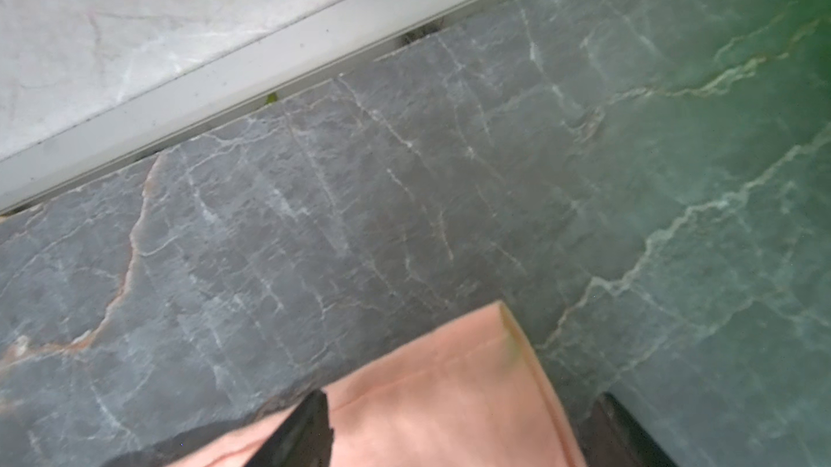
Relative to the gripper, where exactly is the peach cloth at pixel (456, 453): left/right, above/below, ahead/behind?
0 mm to the left, 16 mm down and 0 mm forward
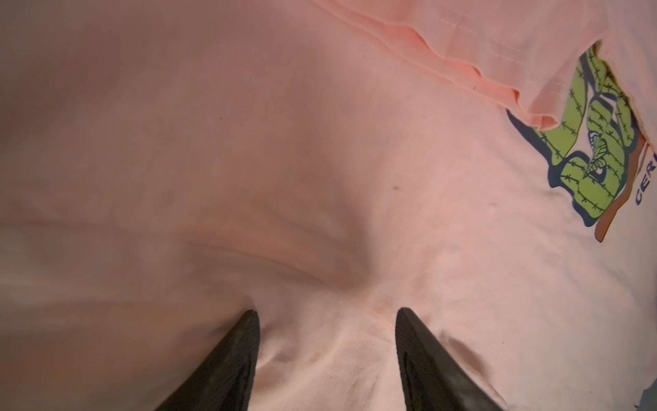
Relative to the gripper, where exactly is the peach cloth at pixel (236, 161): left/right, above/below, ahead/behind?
33 mm to the left, 60 mm up and 20 mm forward
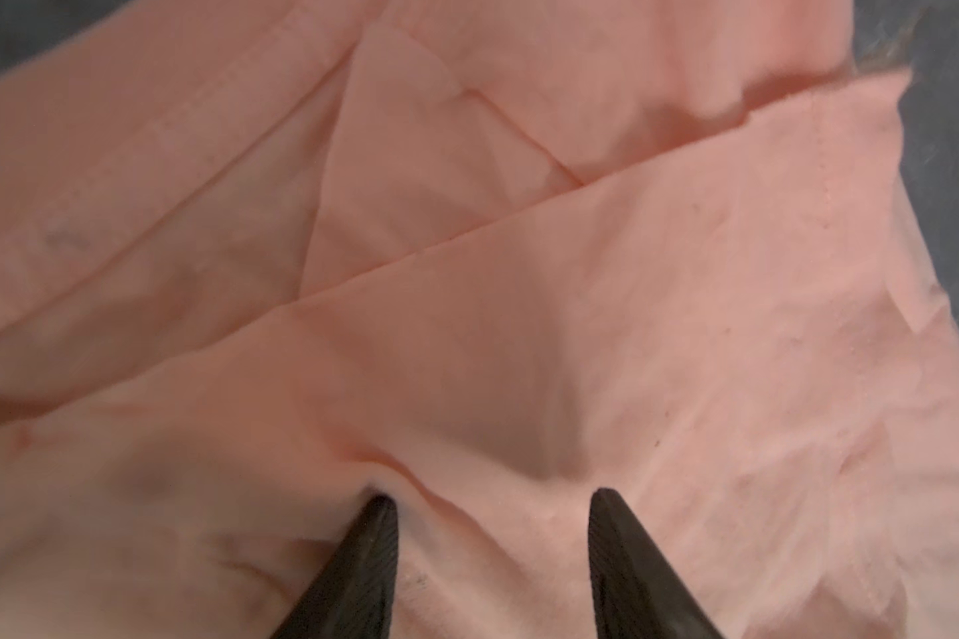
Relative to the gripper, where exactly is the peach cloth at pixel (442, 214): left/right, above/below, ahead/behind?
9 mm to the left, 56 mm up and 26 mm forward
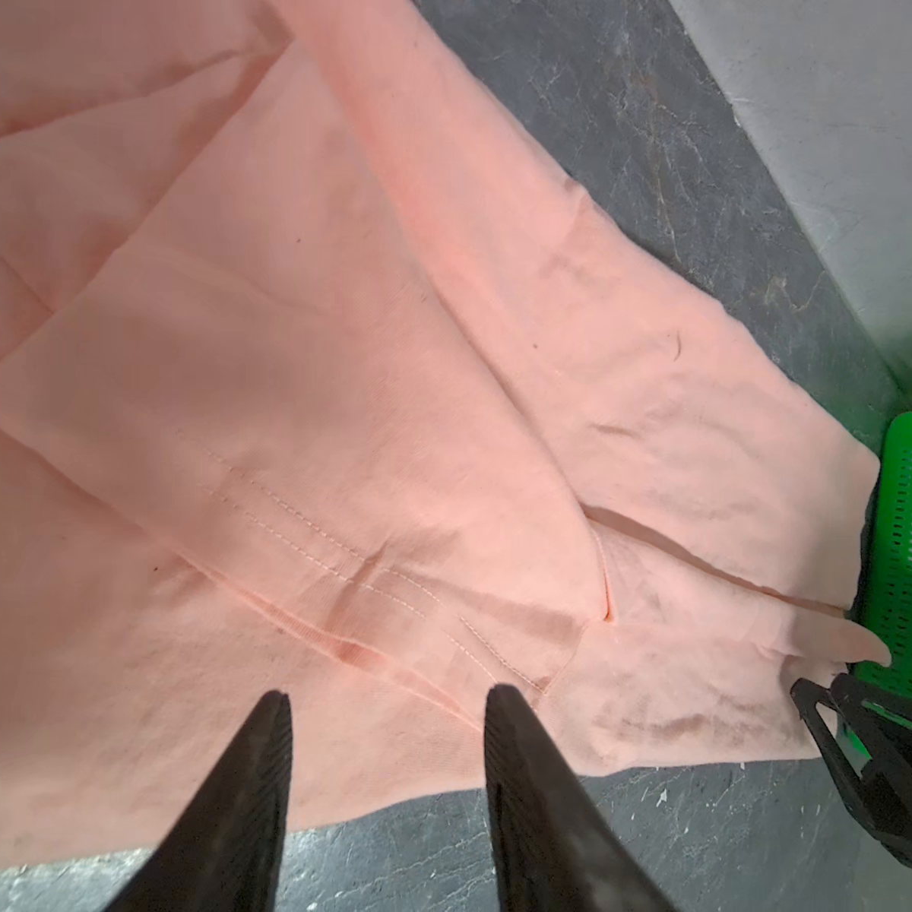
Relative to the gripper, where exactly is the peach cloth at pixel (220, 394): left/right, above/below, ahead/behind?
41 mm to the left, 38 mm up and 60 mm forward
